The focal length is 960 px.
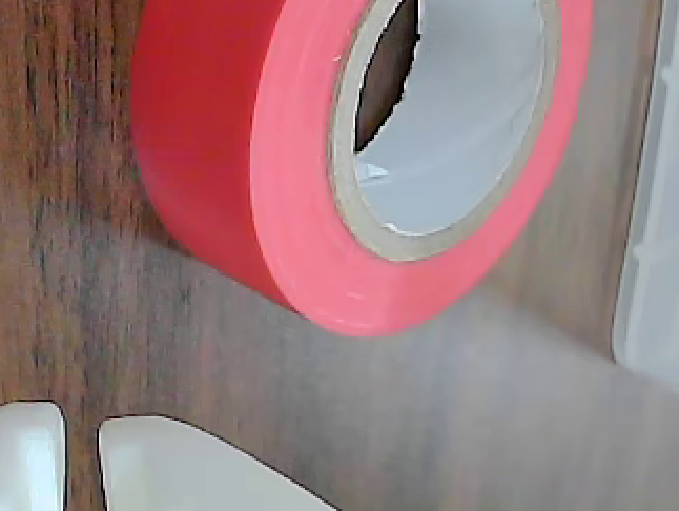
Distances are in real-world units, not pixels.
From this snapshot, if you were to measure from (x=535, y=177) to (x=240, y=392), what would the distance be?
0.062 meters

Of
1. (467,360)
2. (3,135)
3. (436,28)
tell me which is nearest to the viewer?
(3,135)

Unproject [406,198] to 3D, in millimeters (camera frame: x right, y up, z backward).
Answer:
(10, 9, -148)

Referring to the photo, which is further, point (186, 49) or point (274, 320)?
point (274, 320)

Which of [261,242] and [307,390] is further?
[307,390]

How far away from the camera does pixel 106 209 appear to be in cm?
12.5

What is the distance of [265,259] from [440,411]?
0.106 meters

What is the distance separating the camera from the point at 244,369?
163 mm

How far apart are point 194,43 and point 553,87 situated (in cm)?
6.8

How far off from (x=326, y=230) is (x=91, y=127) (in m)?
0.033

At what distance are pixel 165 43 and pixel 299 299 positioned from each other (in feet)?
0.124

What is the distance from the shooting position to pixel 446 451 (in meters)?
0.224

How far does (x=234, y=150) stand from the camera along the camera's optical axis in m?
0.109

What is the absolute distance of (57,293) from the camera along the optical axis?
0.415 ft

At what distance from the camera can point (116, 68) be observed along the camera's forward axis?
0.116 metres

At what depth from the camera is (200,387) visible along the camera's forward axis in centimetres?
15.7

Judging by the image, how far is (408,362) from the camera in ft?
0.641

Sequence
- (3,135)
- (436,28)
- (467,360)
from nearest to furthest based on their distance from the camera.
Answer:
(3,135)
(436,28)
(467,360)

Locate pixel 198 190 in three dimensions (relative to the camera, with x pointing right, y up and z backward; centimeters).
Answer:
(-1.7, 0.8, -11.7)

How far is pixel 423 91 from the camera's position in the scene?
6.14 inches

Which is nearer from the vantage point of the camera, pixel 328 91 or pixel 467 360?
pixel 328 91

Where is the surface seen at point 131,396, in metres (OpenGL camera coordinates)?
(-0.032, -0.022, -0.146)

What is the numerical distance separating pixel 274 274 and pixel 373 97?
0.146 ft
